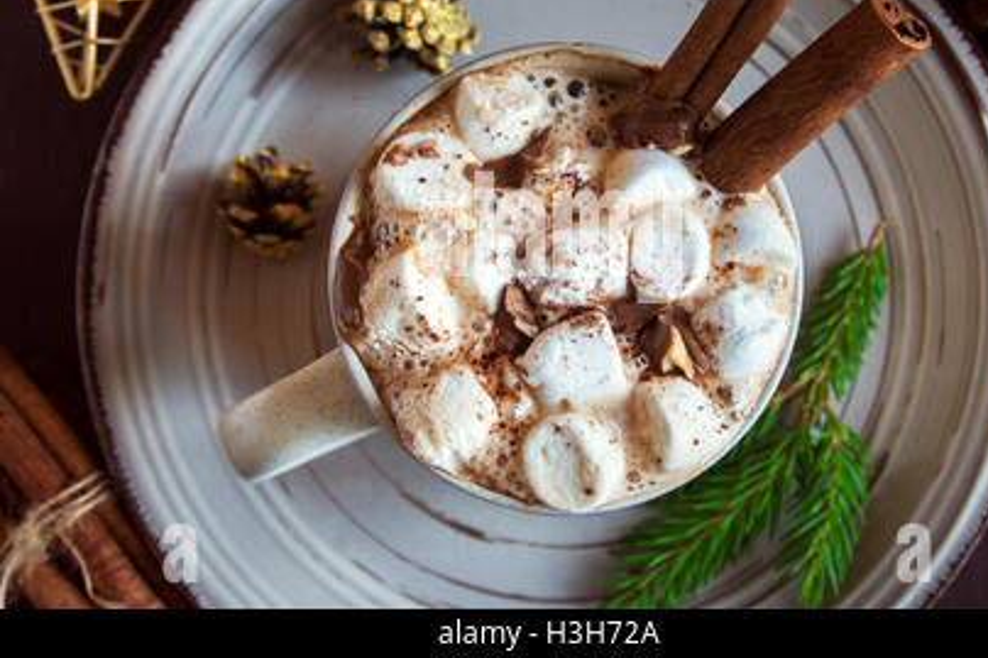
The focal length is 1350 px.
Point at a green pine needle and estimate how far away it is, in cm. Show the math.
Pixel: (776, 468)
Edge pixels: (678, 605), (884, 228)
Span in pixels = sqrt((884 - 678)^2 + (605 - 228)^2) = 430 px
Physical span: about 10.2 cm
Depth = focal length * physical span / span in pixels = 1350 * 10.2 / 430 = 32.0 cm
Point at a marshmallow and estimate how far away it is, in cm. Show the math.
Pixel: (407, 311)
Edge pixels: (407, 245), (407, 358)
Span in pixels = 358 - 245 = 113 px
Physical span: about 2.2 cm
Depth = focal length * physical span / span in pixels = 1350 * 2.2 / 113 = 26.3 cm
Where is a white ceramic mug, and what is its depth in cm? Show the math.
Pixel: (341, 373)
Edge pixels: (228, 451), (722, 113)
Span in pixels = sqrt((722 - 228)^2 + (451 - 113)^2) = 599 px
Physical span: about 12.3 cm
Depth = focal length * physical span / span in pixels = 1350 * 12.3 / 599 = 27.7 cm
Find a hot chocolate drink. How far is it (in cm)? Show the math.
Pixel: (558, 289)
Edge pixels: (392, 138), (729, 436)
Span in pixels = sqrt((729 - 392)^2 + (436 - 138)^2) = 450 px
Physical span: about 8.8 cm
Depth = focal length * physical span / span in pixels = 1350 * 8.8 / 450 = 26.4 cm
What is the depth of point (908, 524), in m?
0.321
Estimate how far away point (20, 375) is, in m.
0.325
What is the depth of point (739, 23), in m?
0.260
